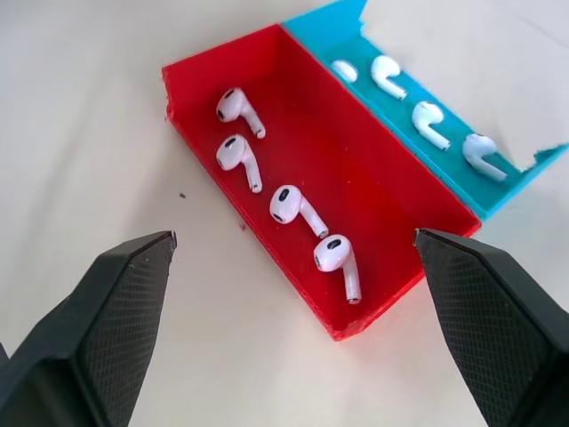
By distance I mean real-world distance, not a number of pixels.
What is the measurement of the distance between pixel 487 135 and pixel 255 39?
20.3 centimetres

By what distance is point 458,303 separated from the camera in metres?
0.080

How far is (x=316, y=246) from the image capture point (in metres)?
0.221

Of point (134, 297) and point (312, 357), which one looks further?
point (312, 357)

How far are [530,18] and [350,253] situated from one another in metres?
0.347

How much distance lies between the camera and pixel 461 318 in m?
0.078

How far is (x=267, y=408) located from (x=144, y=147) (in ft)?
0.627

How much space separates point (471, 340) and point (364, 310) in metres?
0.140

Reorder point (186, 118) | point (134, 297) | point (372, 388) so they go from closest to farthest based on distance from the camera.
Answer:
point (134, 297)
point (372, 388)
point (186, 118)

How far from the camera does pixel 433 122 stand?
0.285m

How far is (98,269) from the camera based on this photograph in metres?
0.071

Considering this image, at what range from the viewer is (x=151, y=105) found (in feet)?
0.890

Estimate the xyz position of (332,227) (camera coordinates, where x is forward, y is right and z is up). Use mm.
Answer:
(238, 37, -10)

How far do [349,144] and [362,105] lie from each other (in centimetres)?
3.6

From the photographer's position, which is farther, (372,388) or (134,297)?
(372,388)

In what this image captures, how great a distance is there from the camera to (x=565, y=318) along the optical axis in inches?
2.38

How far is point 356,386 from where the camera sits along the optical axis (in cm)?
19.3

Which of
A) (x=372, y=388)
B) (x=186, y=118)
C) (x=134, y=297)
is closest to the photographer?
(x=134, y=297)

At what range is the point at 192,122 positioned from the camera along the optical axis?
0.267m

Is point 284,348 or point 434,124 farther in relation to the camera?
point 434,124

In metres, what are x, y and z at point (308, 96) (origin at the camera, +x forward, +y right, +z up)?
(0.279, 0.024, 0.093)

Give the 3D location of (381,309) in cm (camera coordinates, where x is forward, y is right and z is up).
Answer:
(19.7, 5.8, -5.4)

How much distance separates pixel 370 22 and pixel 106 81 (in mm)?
248
